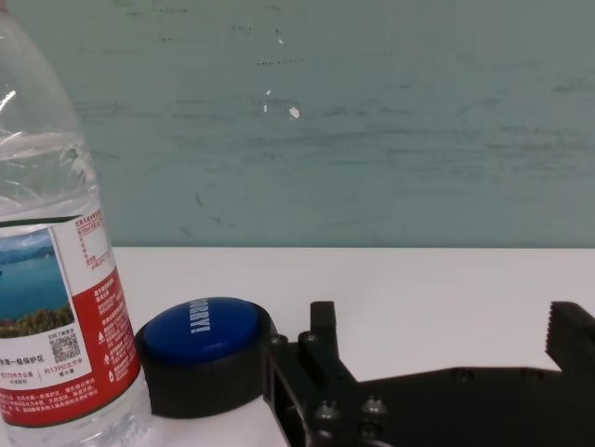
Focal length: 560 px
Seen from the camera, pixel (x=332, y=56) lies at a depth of 0.46 metres.
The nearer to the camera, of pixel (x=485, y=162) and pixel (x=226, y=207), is pixel (x=485, y=162).
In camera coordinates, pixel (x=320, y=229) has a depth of 0.51 metres.
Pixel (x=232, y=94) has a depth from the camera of 0.49 metres.
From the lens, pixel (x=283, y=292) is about 0.43 metres away.
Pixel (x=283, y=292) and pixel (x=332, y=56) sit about 0.19 metres from each other.
